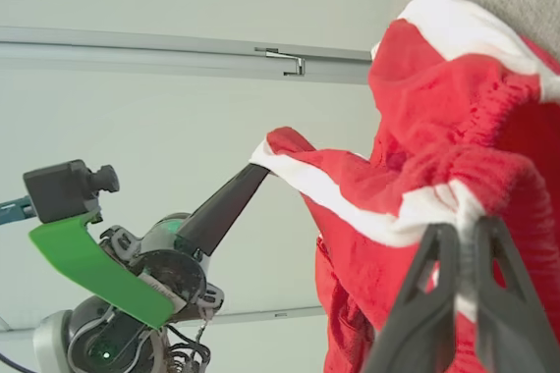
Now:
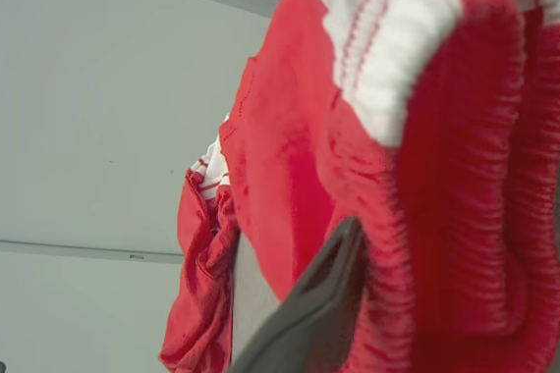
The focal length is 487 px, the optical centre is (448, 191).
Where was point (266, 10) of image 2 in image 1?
[352, 77]
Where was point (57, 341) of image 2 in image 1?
out of view
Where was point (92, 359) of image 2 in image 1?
out of view
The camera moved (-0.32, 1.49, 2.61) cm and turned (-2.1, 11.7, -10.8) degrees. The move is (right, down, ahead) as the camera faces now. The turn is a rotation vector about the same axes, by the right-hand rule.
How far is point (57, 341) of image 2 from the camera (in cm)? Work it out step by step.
Match in image 1: out of view, so can't triangulate
Estimated depth ≈ 112.7 cm
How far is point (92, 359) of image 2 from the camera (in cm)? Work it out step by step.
Match in image 1: out of view, so can't triangulate
Estimated depth ≈ 115.2 cm
